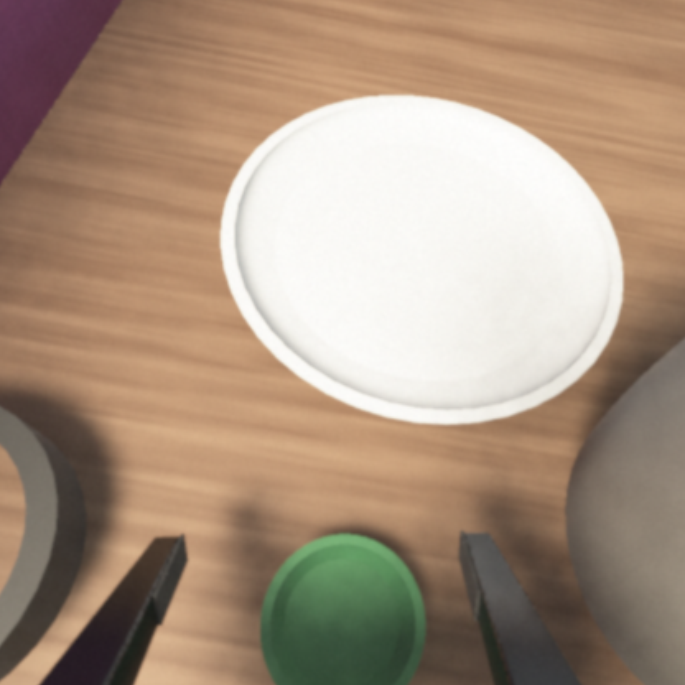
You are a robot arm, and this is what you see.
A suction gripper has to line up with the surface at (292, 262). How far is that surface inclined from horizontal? Around 0 degrees
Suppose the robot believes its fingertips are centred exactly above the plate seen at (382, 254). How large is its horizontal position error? Around 0.139 meters
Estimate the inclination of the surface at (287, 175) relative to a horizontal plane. Around 20 degrees
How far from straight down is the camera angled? Around 28 degrees
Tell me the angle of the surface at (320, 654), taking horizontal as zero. Around 0 degrees
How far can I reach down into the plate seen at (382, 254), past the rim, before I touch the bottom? Around 0.011 meters
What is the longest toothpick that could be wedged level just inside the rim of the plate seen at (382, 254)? Around 0.166 meters
